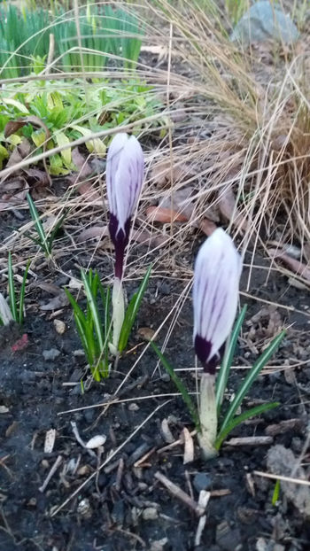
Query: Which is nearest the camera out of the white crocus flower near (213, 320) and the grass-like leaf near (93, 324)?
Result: I'd say the white crocus flower.
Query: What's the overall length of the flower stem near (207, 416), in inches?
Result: Maybe 1.6in.
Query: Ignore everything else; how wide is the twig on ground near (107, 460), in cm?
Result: About 0.2cm, judging by the image.
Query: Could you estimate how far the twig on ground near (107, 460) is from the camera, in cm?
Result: Close to 44.3cm.
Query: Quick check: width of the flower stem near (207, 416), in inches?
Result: 0.3in
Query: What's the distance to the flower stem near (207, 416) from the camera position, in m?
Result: Its depth is about 0.420m.
